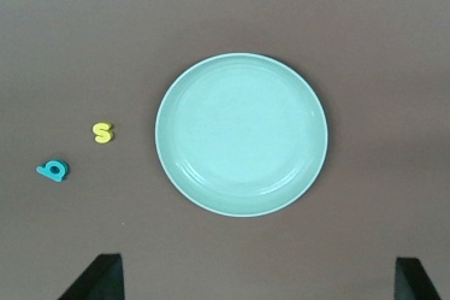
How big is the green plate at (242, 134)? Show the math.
Physical span ≈ 19.8 cm
Opposite edges: (154, 135), (327, 135)
Span in the image = 327 − 154 = 173 px
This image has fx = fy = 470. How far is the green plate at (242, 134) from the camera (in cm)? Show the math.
Depth = focal length × physical span / span in the image = 470 × 19.8 / 173 = 53.8 cm
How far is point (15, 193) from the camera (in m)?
0.572
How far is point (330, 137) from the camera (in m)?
0.561
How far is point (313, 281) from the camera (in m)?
0.608
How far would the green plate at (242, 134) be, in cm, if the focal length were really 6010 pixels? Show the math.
Depth = focal length × physical span / span in the image = 6010 × 19.8 / 173 = 687.8 cm
